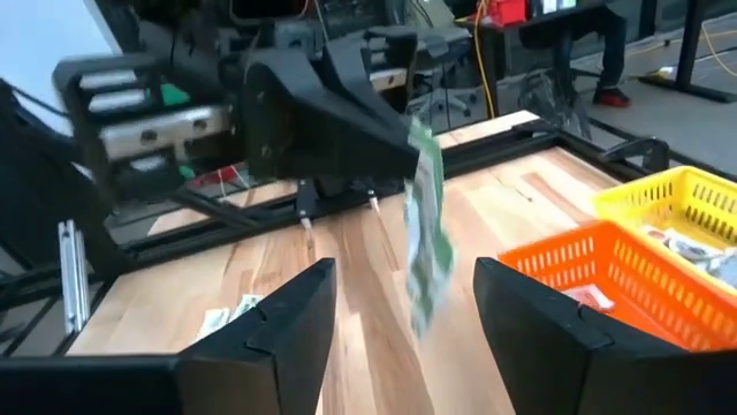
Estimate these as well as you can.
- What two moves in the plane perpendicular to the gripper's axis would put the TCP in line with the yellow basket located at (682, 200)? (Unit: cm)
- To line the gripper up with the yellow basket located at (682, 200) in its own frame, it should move 31.1 cm right and 7.2 cm down.
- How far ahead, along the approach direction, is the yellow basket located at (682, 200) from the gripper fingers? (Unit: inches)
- 10.6 in or so.
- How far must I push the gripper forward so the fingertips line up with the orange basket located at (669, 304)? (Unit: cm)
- 14.9 cm forward.
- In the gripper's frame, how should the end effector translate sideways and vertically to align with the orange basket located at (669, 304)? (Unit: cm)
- To line the gripper up with the orange basket located at (669, 304) in its own frame, it should move 22.0 cm right and 11.7 cm down.
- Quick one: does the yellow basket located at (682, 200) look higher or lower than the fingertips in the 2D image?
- In the 2D image, the yellow basket located at (682, 200) appears higher than the fingertips.
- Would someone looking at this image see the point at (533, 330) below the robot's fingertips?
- Yes.
